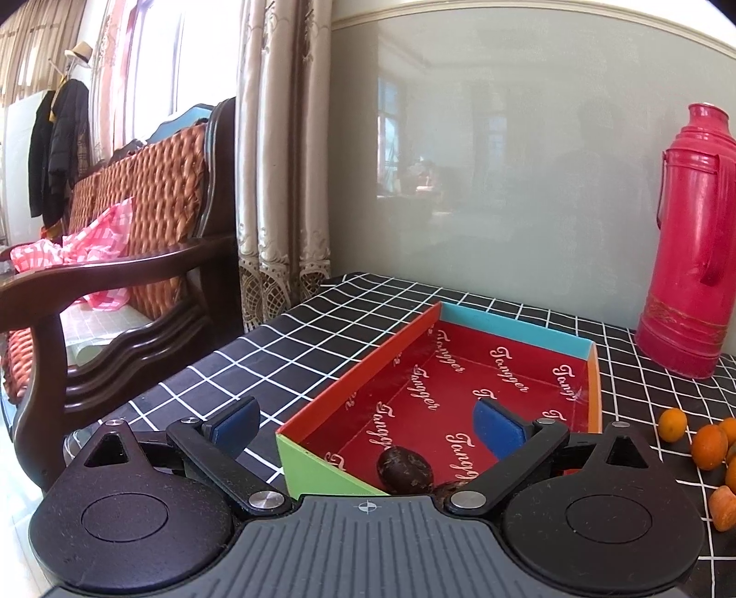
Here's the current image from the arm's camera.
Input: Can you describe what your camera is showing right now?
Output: My gripper is in front of a table holding an open box with dark round items inside, some small orange fruits and a tall red flask, with a wooden sofa and curtains off to the left.
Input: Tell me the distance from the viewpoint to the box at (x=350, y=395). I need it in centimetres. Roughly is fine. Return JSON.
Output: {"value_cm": 23}
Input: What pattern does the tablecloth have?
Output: It has a grid of white lines on a black background.
